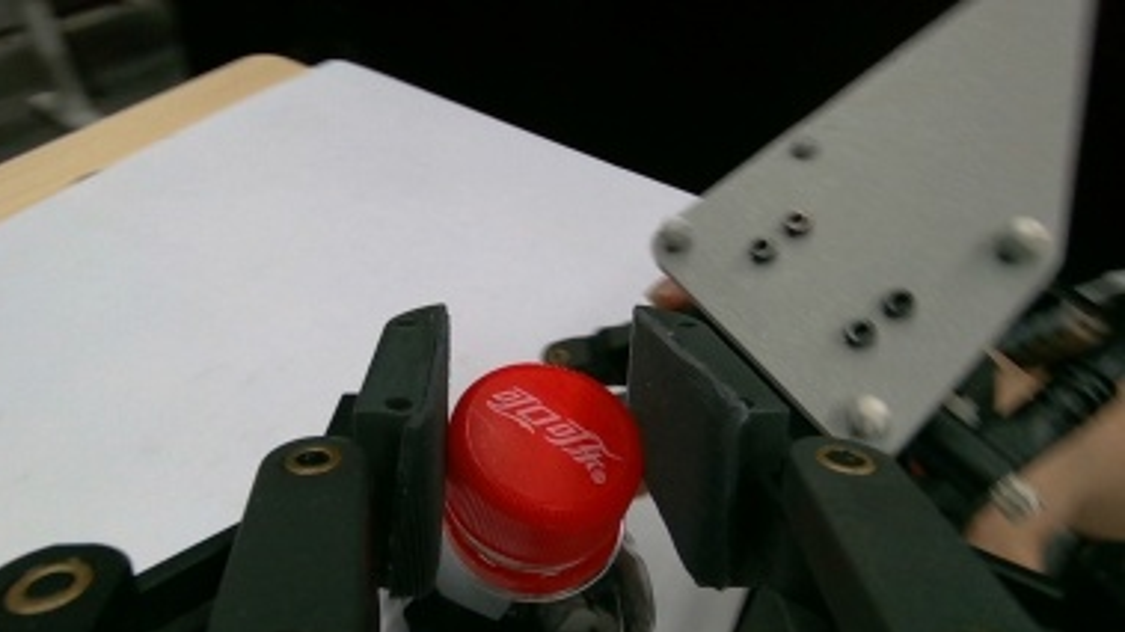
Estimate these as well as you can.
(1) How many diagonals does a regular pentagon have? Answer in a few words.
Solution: Five diagonals
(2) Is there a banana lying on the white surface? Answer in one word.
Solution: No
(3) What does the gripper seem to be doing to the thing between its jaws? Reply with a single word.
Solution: Gripping
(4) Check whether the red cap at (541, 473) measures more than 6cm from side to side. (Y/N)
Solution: N
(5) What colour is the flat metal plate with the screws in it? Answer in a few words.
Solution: Silvery grey
